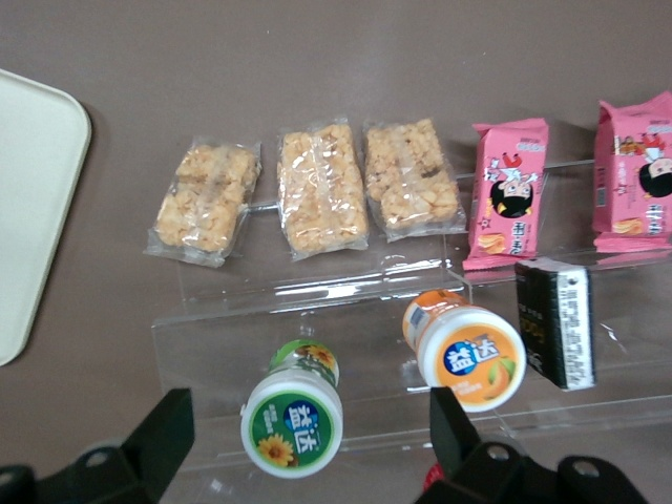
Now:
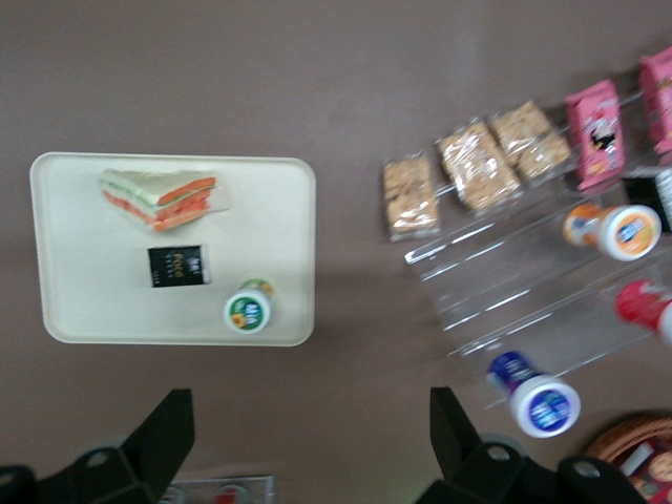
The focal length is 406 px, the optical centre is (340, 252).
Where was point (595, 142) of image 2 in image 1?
[496, 201]
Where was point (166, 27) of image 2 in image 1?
out of view
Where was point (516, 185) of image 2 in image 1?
[360, 228]
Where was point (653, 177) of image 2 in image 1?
[548, 276]
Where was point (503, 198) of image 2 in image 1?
[338, 244]
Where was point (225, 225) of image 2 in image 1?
out of view
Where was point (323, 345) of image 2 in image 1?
[37, 381]
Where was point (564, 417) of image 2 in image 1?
out of view
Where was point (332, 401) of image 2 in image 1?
hidden
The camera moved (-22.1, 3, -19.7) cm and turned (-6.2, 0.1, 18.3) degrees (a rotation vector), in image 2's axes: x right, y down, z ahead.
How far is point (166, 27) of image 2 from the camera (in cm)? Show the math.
In image 1: out of view, so can't triangulate
Estimated depth ≈ 52.2 cm
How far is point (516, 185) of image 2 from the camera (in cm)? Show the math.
In image 1: (360, 228)
Lens distortion: small
Without the rotation = (360, 228) rotated by (6.2, -0.1, -18.3) degrees = (344, 179)
Disparity in x = 344 - 516 = -172 px
Pixels from centre = 344 - 340 = 4 px
Depth = (focal length · move right - pixels from centre · move ahead) / disparity = (406 · (-22.1) - 4 · (-19.7)) / (-172) = (-8972.6 - (-78.8)) / (-172) = -8893.8 / (-172) = 51.7 cm
